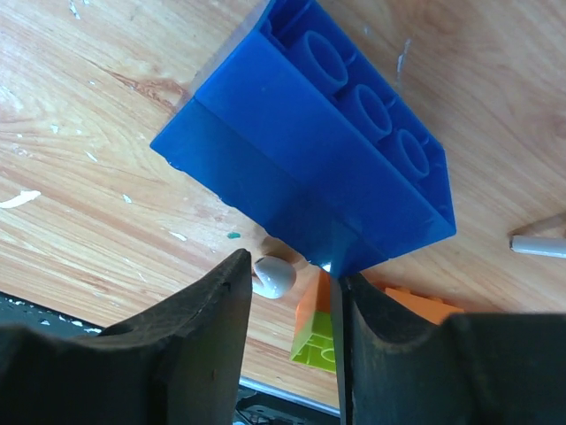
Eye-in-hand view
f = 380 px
What's the distance from my viewpoint to the blue brick @ (314, 142)? Reply in plain English. Looking through the camera, the blue brick @ (314, 142) is about 7.5 centimetres away.
Tell me the distance between the camera and point (233, 182). Reply in plain English. Measured from the camera, point (233, 182) is 8.7 centimetres away.
From the viewpoint of this shot, is point (19, 242) under 10 centimetres away? Return a boolean. false
Check whether the distance from the camera to point (365, 222) is below 12 centimetres. Return a boolean. true
Depth estimate for point (158, 76), please. Reply in plain English. The camera sees point (158, 76) at a depth of 10.8 centimetres.
Tell me the distance between the camera and point (157, 126). Reply in plain English. The camera's distance to point (157, 126) comes out to 12.2 centimetres.
